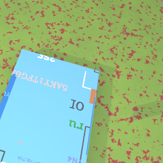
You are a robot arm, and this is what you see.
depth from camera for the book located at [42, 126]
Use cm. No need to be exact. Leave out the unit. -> 27
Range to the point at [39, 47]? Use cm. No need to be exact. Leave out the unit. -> 36
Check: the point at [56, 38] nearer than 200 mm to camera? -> No.
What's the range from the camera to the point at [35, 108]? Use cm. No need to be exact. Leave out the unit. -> 28
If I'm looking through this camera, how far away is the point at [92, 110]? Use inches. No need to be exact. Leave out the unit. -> 12
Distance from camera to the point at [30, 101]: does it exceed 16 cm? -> Yes.
